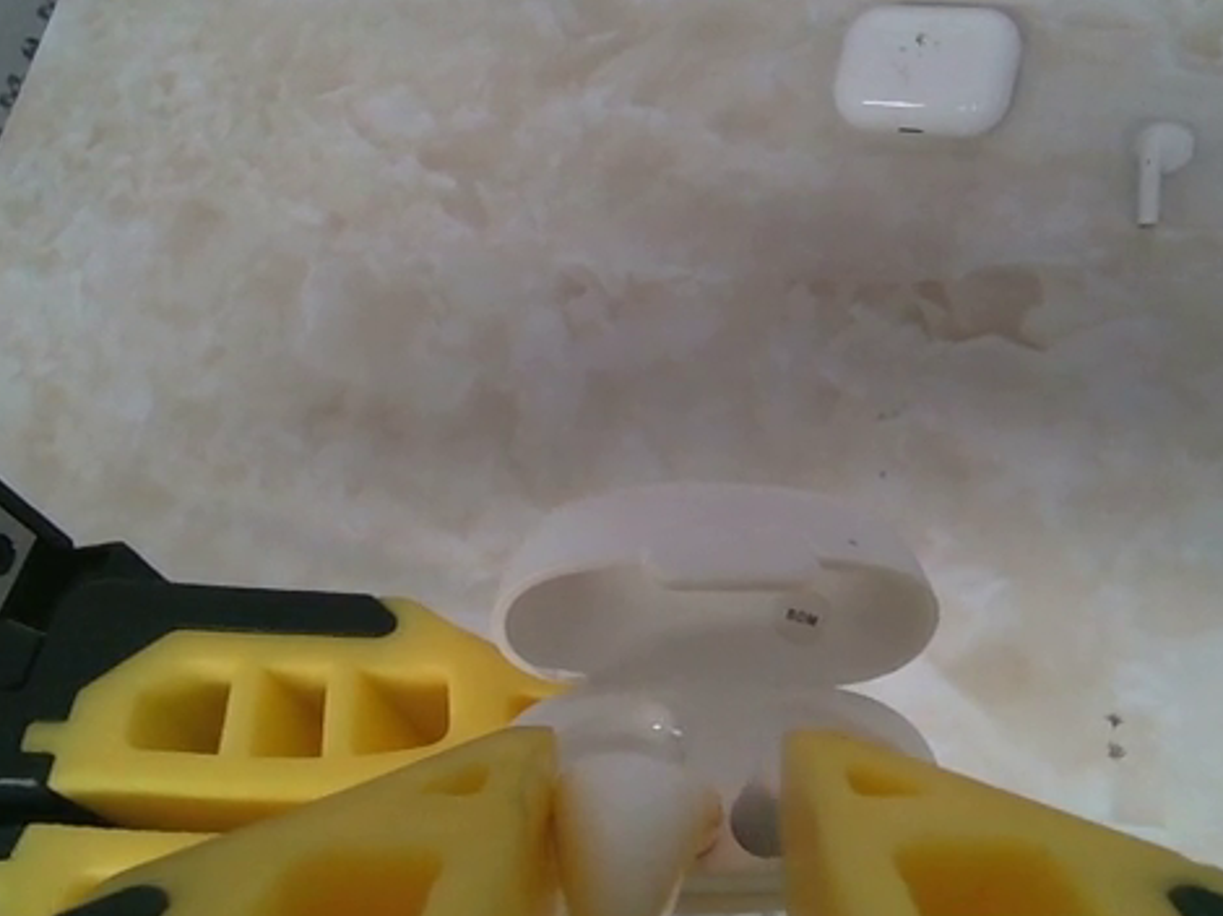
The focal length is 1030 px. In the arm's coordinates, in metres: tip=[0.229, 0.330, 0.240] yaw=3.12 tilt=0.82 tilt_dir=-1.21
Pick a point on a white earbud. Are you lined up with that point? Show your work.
White earbud: pixel (628, 826)
Where the gripper would land if lowered vertically: (673, 780)
Error right in the picture ≈ -0.001 m
Error up in the picture ≈ -0.003 m
Picture right, in the arm's axes = (cos(yaw), sin(yaw)) = (cos(3.12), sin(3.12)) = (-1.000, 0.022)
Picture up, in the arm's axes = (-sin(yaw), cos(yaw)) = (-0.022, -1.000)
Move = error right * picture right + error up * picture up = -0.001 * (-1.000, 0.022) + (-0.003) * (-0.022, -1.000) = (0.001, 0.003) m
Target = tip + move = (0.229, 0.330) + (0.001, 0.003) = (0.230, 0.333) m
Distance to move = sqrt(0.001^2 + 0.003^2) = 0.003 m
Lined up (within 0.02 m)? 0.003 < 0.02, so yes
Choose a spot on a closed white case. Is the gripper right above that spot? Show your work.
Closed white case: pixel (927, 71)
Where the gripper would land if lowered vertically: (673, 780)
Error right in the picture ≈ 0.009 m
Error up in the picture ≈ 0.206 m
Picture right, in the arm's axes = (cos(yaw), sin(yaw)) = (cos(3.12), sin(3.12)) = (-1.000, 0.022)
Picture up, in the arm's axes = (-sin(yaw), cos(yaw)) = (-0.022, -1.000)
Move = error right * picture right + error up * picture up = 0.009 * (-1.000, 0.022) + 0.206 * (-0.022, -1.000) = (-0.014, -0.206) m
Target = tip + move = (0.229, 0.330) + (-0.014, -0.206) = (0.215, 0.124) m
Distance to move = sqrt((-0.014)^2 + (-0.206)^2) = 0.206 m
Lined up (within 0.02 m)? 0.206 >= 0.02, so no
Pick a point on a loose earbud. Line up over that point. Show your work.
Loose earbud: pixel (1161, 165)
Where the gripper would land if lowered vertically: (673, 780)
Error right in the picture ≈ 0.075 m
Error up in the picture ≈ 0.169 m
Picture right, in the arm's axes = (cos(yaw), sin(yaw)) = (cos(3.12), sin(3.12)) = (-1.000, 0.022)
Picture up, in the arm's axes = (-sin(yaw), cos(yaw)) = (-0.022, -1.000)
Move = error right * picture right + error up * picture up = 0.075 * (-1.000, 0.022) + 0.169 * (-0.022, -1.000) = (-0.079, -0.167) m
Target = tip + move = (0.229, 0.330) + (-0.079, -0.167) = (0.150, 0.163) m
Distance to move = sqrt((-0.079)^2 + (-0.167)^2) = 0.185 m
Lined up before moving (within 0.02 m)? 0.185 >= 0.02, so no
